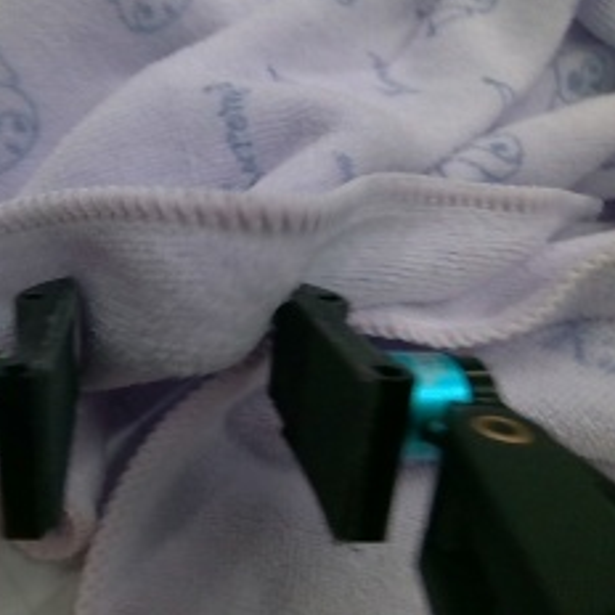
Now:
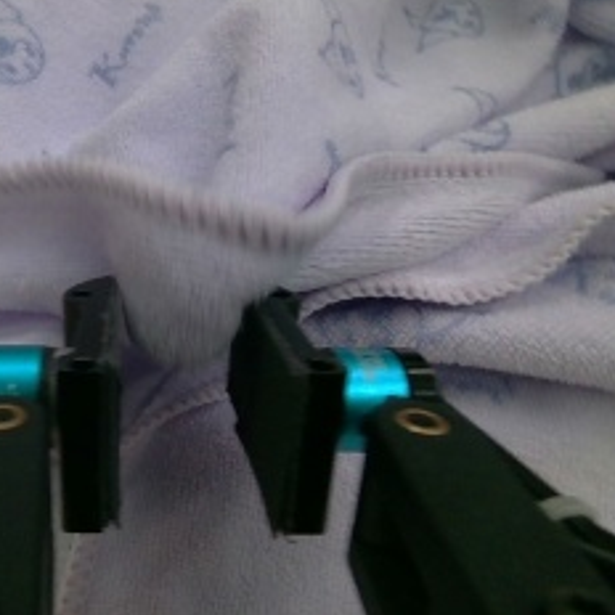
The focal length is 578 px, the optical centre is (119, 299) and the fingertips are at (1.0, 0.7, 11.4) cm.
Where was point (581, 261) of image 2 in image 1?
[575, 324]
